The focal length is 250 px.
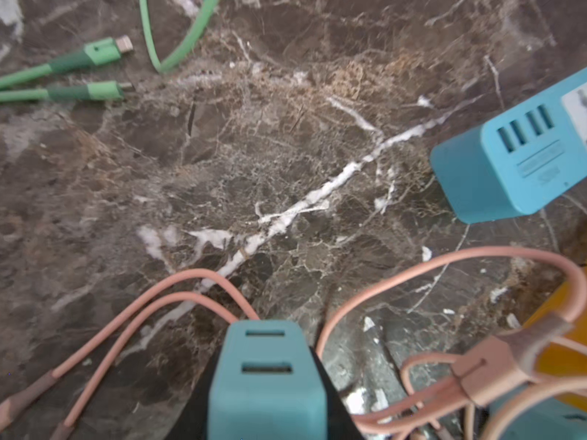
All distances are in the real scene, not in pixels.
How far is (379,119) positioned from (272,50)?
0.075 m

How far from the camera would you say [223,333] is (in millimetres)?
117

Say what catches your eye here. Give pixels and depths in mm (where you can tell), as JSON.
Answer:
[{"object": "peach cable", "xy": [491, 366]}, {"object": "teal charger", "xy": [265, 385], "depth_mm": 56}]

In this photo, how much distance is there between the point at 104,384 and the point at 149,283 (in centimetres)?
4.4

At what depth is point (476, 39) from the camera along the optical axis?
0.187 m

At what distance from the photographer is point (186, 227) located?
0.118 metres

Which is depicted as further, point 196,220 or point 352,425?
point 196,220

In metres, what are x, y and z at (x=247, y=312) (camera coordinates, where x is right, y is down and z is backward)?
(-0.022, 0.040, -0.112)

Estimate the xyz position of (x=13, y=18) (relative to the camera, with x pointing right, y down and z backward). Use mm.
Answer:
(-138, -94, -105)

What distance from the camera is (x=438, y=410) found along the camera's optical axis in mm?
112

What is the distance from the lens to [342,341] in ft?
0.438

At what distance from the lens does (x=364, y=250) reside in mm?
144

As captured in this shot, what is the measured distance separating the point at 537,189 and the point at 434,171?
0.150ft

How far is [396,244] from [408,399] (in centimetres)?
7.0

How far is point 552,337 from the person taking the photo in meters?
0.099

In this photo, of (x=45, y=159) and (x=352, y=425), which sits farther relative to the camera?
(x=45, y=159)

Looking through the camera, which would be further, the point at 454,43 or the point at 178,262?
the point at 454,43

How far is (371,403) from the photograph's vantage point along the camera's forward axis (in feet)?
0.440
